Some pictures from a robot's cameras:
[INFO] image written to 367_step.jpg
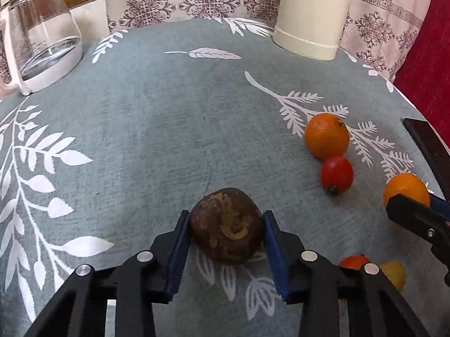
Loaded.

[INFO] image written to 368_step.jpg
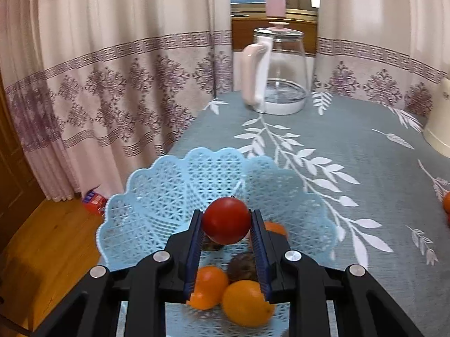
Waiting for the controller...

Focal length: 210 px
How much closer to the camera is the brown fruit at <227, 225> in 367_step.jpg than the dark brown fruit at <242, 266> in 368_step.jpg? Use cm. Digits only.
6.7
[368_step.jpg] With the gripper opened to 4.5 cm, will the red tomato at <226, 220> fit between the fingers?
Yes
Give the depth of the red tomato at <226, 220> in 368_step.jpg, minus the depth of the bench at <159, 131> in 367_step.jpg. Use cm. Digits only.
-7.3
